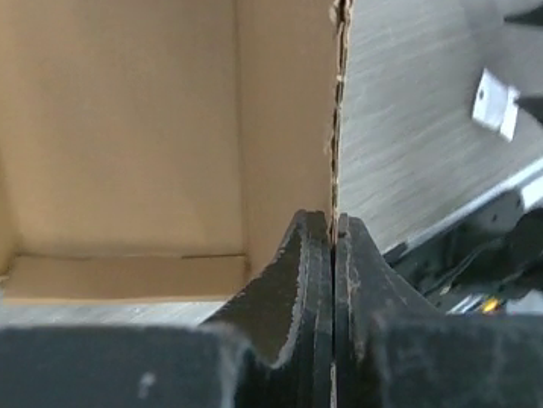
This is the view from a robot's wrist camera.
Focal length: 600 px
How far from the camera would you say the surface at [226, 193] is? approx. 12.7 in
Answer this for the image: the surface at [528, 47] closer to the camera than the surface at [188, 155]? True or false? false
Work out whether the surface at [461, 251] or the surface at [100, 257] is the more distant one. the surface at [461, 251]
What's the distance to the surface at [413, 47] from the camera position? approx. 20.7 in
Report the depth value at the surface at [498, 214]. approx. 22.8 in
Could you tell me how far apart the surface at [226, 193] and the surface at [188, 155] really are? approx. 1.2 in
